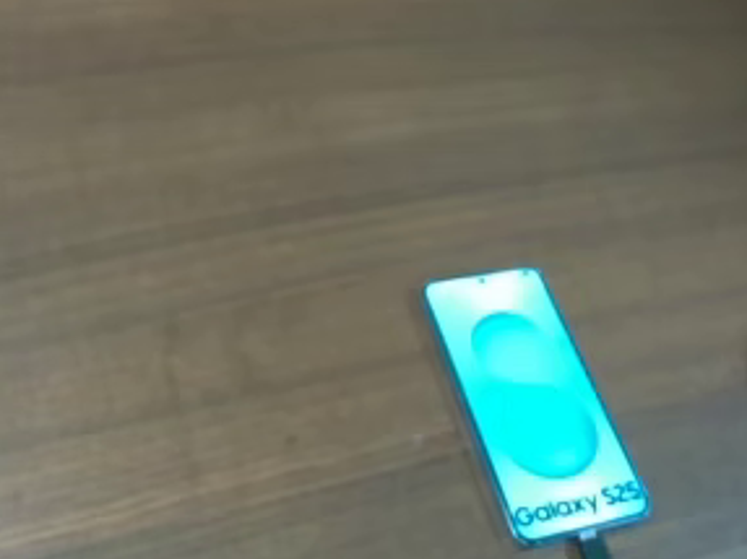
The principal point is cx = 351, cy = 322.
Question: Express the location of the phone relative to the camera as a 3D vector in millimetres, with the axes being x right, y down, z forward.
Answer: (97, 61, 404)

